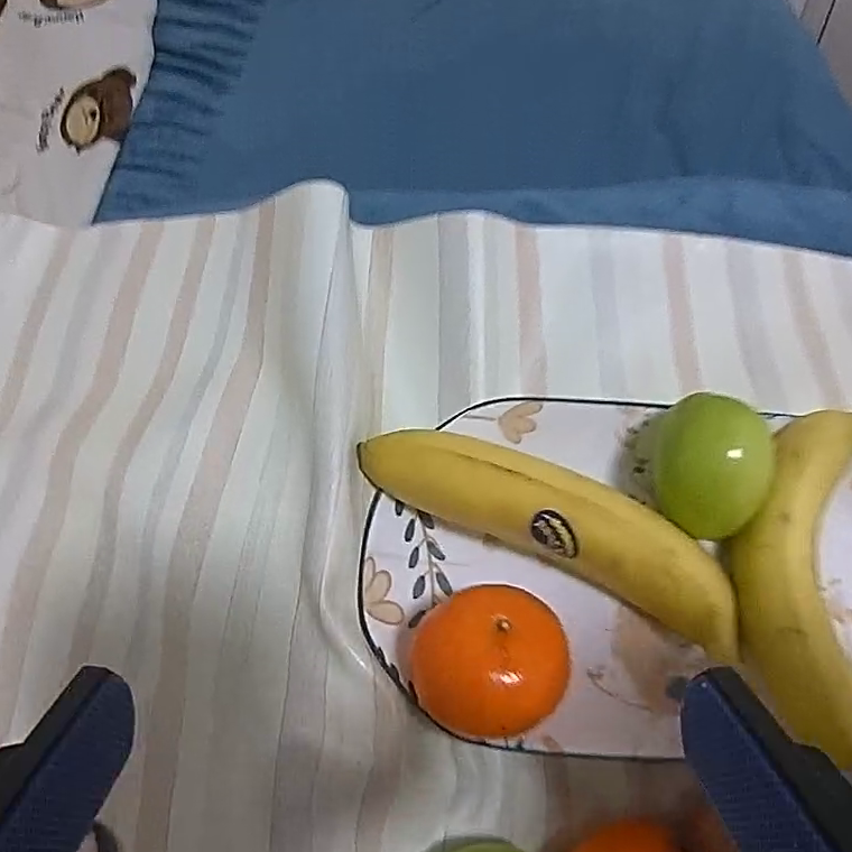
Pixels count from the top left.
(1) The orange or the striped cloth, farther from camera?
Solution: The striped cloth.
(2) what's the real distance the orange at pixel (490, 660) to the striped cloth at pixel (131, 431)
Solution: Approximately 19 centimetres.
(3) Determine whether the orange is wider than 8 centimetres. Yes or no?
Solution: No.
